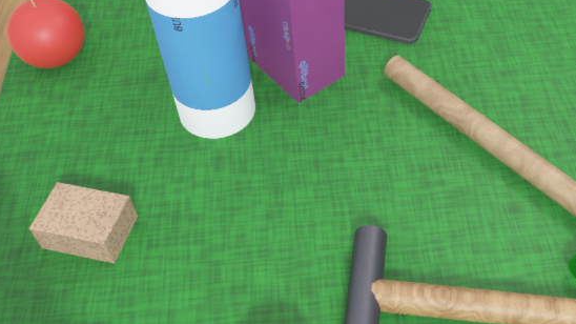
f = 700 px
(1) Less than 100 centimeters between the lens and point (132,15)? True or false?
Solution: True.
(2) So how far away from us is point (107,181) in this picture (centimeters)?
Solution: The range from the camera to point (107,181) is 65.8 centimeters.
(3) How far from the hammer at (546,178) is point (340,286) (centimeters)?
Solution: The straight-line distance between point (340,286) and the hammer at (546,178) is 20.2 centimeters.
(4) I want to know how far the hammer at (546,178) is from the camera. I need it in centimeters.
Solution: The hammer at (546,178) lies at roughly 59.5 centimeters from the camera.
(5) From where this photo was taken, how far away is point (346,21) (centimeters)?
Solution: Point (346,21) has a depth from the camera of 75.9 centimeters.
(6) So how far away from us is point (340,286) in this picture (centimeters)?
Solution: The depth of point (340,286) is 57.3 centimeters.
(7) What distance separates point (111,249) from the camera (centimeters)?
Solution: Along the camera's viewing axis, point (111,249) is 59.3 centimeters out.
